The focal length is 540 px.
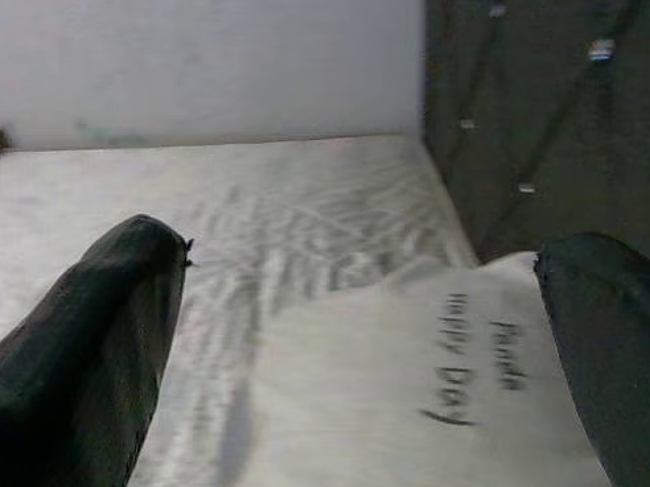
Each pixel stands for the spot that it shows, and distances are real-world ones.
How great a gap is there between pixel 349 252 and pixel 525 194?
1.034 ft

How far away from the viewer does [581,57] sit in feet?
1.50

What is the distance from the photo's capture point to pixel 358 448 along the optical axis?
33.8 cm

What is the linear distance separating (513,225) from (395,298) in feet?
0.78

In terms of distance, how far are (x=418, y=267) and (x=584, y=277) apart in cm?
47.1

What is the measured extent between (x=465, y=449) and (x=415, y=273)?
0.23m

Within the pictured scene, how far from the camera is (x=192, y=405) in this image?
0.60 m

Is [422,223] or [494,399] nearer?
[494,399]

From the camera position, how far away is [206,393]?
61.4cm

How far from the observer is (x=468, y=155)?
0.84 meters

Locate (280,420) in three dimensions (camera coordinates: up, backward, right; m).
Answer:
(-0.126, -0.389, -0.032)

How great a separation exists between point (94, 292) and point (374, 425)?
0.31m

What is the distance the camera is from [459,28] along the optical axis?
860mm

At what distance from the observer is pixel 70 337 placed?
0.206 ft

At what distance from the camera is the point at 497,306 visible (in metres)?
0.46

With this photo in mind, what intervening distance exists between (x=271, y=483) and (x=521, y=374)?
7.30 inches

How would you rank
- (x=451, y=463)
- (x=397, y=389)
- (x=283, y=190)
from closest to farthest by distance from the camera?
(x=451, y=463) < (x=397, y=389) < (x=283, y=190)

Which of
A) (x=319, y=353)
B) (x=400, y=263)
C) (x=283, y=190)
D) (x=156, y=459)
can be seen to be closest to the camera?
(x=319, y=353)

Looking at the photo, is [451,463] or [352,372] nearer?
[451,463]

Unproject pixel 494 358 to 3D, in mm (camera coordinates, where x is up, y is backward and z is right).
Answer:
(-83, -396, 123)

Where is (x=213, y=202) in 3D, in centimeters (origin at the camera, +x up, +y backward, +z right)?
(7.8, -102.6, -21.4)

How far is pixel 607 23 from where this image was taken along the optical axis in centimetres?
41.7

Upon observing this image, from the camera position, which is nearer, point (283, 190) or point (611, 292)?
point (611, 292)
